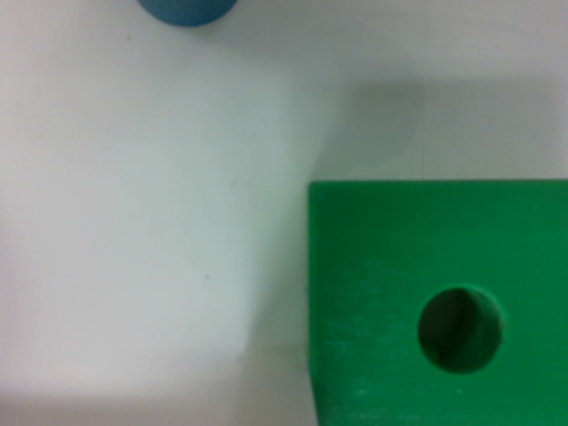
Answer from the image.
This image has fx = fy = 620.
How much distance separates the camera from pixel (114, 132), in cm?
15.5 cm

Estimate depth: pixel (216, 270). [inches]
6.2 in

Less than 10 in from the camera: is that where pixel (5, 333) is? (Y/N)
Y

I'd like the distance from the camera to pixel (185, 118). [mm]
155 mm

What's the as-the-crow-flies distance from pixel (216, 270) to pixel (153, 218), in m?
0.020 m

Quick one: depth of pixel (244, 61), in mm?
155 mm

